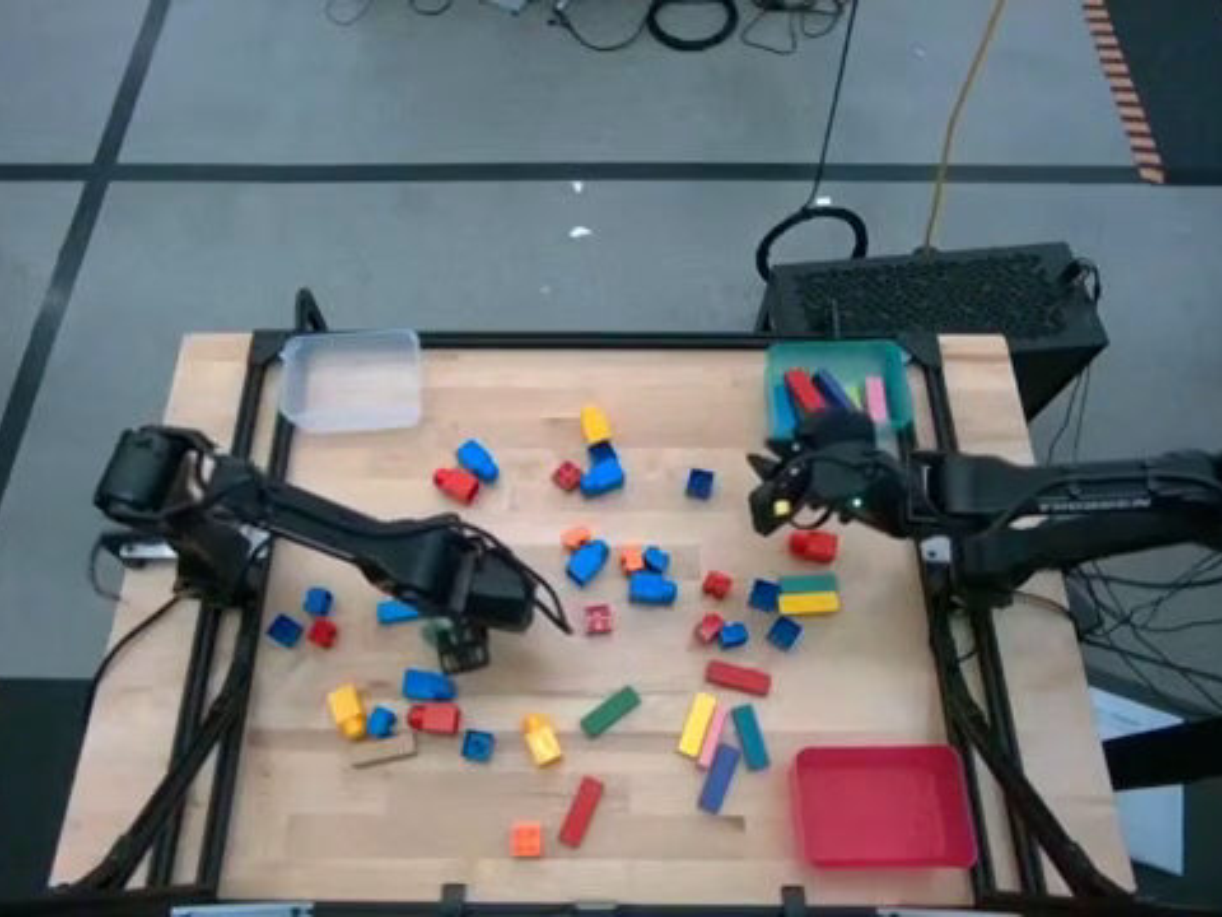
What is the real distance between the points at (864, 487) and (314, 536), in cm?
49.3
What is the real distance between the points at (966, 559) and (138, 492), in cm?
83.4
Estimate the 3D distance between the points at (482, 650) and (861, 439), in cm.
48.3
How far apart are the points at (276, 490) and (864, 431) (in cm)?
61.4
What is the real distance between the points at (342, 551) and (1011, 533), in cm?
70.4
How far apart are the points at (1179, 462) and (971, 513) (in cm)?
17.3
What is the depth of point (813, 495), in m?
0.871
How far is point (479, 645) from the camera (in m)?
0.904
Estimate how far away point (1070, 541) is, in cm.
83.5
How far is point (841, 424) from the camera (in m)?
0.841
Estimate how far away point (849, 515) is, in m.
0.842
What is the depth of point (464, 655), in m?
0.901
